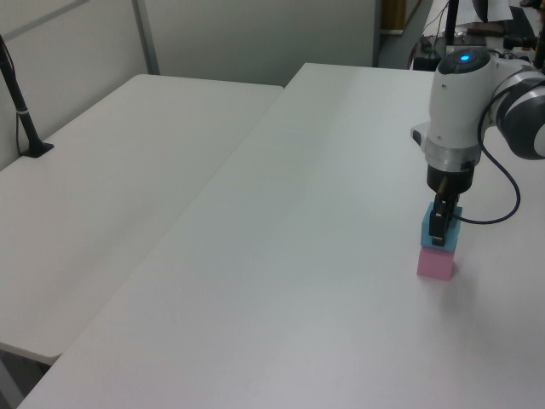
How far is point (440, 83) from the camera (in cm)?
75.6
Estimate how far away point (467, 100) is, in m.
0.75
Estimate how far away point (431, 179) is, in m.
0.88
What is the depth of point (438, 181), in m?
0.86
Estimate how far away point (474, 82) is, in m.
0.73
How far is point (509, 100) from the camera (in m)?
0.74
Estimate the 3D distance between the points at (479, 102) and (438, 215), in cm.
20.6
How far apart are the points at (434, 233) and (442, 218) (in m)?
0.05
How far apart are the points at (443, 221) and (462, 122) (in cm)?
18.2
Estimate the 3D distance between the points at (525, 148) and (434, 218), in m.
0.20
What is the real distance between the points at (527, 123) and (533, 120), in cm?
0.8
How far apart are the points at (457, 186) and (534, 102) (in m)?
0.20
